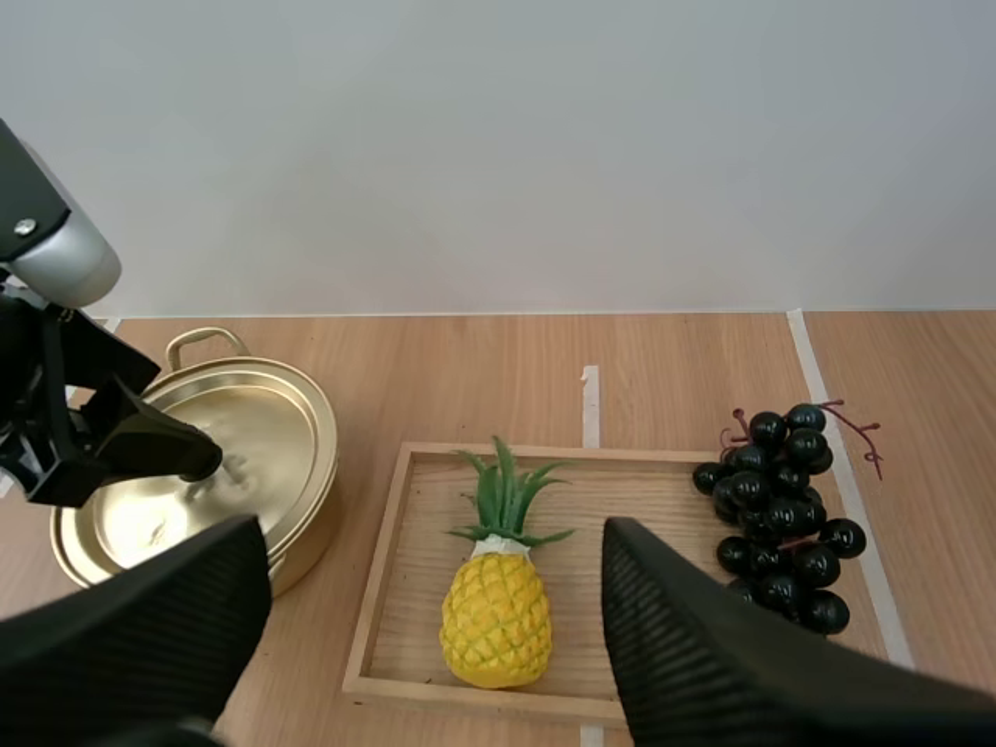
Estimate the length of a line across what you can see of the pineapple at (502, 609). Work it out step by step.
Actual size ≈ 10.9 cm
Opposite edges: (495, 687), (516, 477)
Apparent size = sqrt((516 - 495)^2 + (687 - 477)^2) = 211 px
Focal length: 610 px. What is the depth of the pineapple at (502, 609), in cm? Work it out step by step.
Distance = focal length * actual size / apparent size = 610 * 10.9 / 211 = 31.5 cm
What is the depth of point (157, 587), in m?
0.081
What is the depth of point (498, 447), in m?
0.349
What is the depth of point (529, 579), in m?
0.313
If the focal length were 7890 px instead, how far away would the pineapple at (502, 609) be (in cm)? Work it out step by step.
Distance = focal length * actual size / apparent size = 7890 * 10.9 / 211 = 407.6 cm
